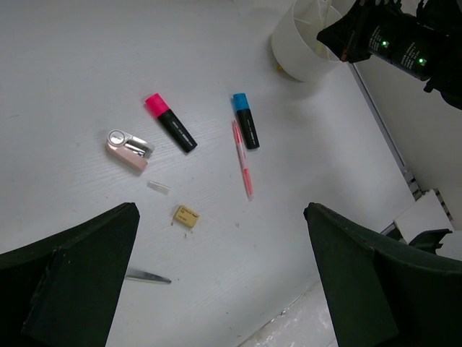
How far must the arm move sideways so the gripper is aligned with the pen at pixel column 246, row 175 in mm? Format: JSON Positive means left.
Answer: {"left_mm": -30}
Does the blue-capped marker lie on the left-hand or right-hand side of the gripper? Format: JSON
Answer: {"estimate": "right"}
Determine if the end effector, advanced 400 mm along its pointing direction, would still be short of the pen at pixel column 246, row 175. Format: JSON
Answer: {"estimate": false}
